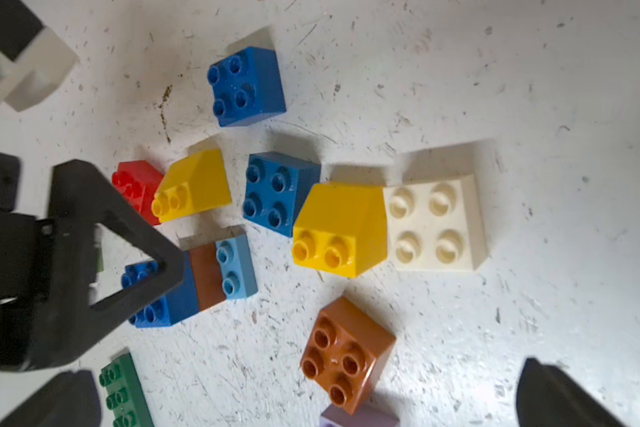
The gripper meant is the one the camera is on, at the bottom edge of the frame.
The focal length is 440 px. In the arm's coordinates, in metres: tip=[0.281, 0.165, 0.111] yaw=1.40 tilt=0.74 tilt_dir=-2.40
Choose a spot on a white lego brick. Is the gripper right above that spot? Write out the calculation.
White lego brick: pixel (434, 210)
Going straight down, the gripper lands at: (455, 272)
Gap right in the picture ~ -0.001 m
Gap up in the picture ~ 0.026 m
Picture right, in the arm's axes = (cos(yaw), sin(yaw)) = (cos(1.40), sin(1.40)) = (0.170, 0.985)
Picture up, in the arm's axes = (-sin(yaw), cos(yaw)) = (-0.985, 0.170)
Move = gap right * picture right + gap up * picture up = -0.001 * (0.170, 0.985) + 0.026 * (-0.985, 0.170) = (-0.026, 0.003) m
New position = tip + move = (0.281, 0.165) + (-0.026, 0.003) = (0.255, 0.168) m
Length of the move = sqrt((-0.026)**2 + 0.003**2) = 0.026 m
Lined up (within 0.02 m)? 0.026 >= 0.02, so no
